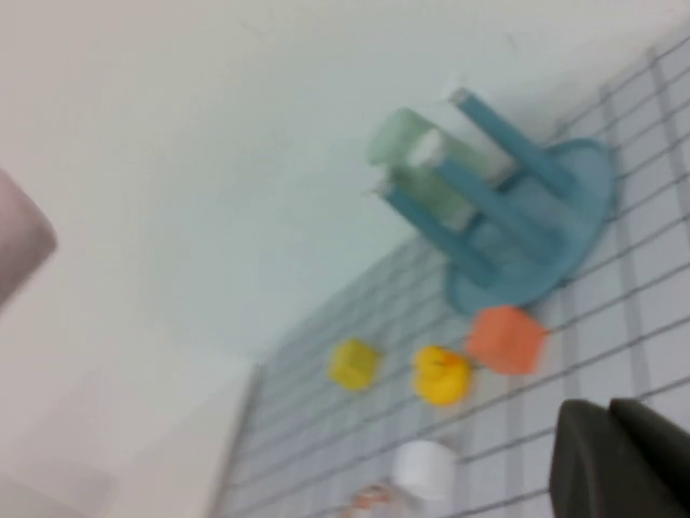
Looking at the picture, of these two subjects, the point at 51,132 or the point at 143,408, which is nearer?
the point at 51,132

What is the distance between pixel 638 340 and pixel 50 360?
0.83 meters

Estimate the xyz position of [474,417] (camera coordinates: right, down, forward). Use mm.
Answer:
(91, 98, 428)

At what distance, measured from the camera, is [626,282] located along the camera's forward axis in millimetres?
385

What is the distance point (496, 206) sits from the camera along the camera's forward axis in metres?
0.43

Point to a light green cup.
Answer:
(415, 151)

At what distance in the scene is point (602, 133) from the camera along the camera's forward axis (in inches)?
19.25

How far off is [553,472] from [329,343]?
570mm

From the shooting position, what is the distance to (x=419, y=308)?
0.57 m

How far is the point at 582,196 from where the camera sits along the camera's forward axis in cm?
45.7

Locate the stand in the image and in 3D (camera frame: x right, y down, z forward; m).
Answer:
(518, 231), at (0.121, -0.024, 0.436)

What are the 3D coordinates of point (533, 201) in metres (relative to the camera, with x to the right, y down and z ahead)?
(0.152, -0.051, 0.506)

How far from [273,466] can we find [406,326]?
0.667 ft

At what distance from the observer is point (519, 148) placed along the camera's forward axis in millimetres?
457

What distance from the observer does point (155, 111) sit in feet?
2.05

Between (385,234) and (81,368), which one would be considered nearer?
(385,234)

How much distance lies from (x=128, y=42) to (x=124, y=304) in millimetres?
360

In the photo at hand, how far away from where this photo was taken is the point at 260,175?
656mm
